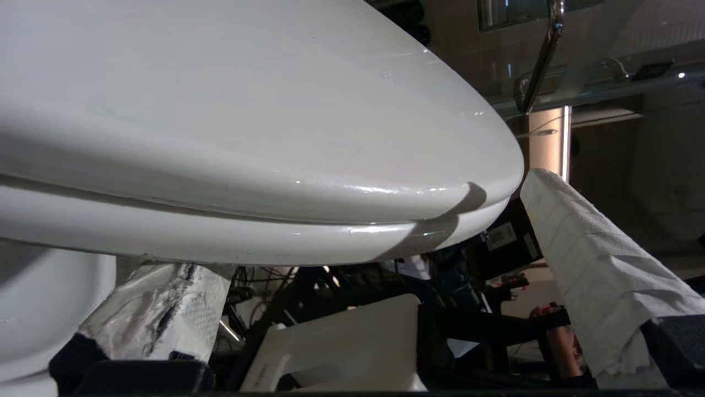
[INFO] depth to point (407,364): 35.1 centimetres.
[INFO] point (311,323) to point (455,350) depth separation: 12.1 centimetres.
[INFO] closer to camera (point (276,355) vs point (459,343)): Point (459,343).
